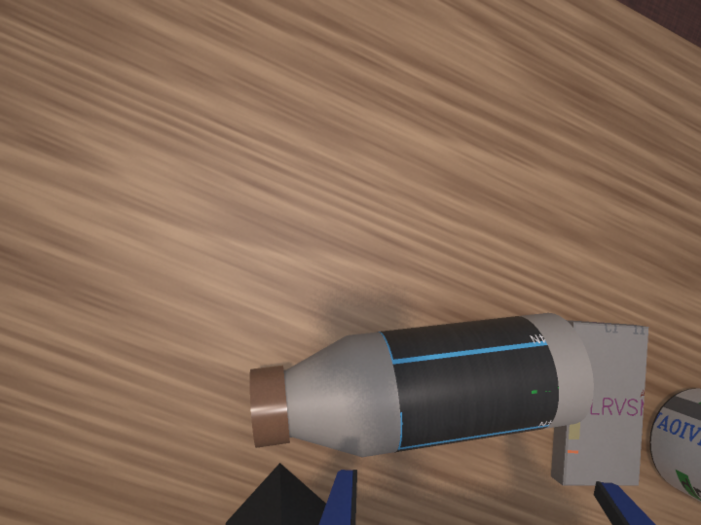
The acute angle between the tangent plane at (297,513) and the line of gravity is 0°.
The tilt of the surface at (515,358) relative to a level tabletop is 30°.
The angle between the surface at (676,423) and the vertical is 0°.
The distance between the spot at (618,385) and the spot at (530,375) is 8 centimeters.
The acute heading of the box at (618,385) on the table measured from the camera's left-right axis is 86°.
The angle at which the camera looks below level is 81°.
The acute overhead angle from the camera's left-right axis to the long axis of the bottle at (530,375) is 5°.
